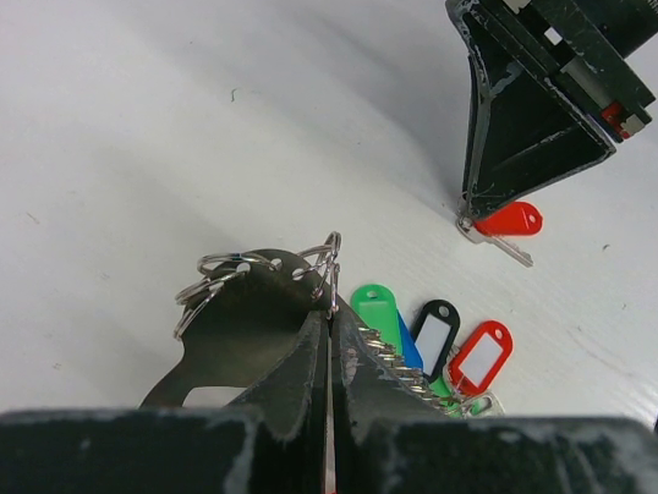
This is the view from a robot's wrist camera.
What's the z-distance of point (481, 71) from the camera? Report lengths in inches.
7.9 in
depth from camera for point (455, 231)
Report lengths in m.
0.277 m
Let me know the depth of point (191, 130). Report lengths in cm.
25.9 cm
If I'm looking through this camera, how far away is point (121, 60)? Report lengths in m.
0.265 m
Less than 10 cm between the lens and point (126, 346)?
no
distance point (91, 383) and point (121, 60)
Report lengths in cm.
17.2 cm
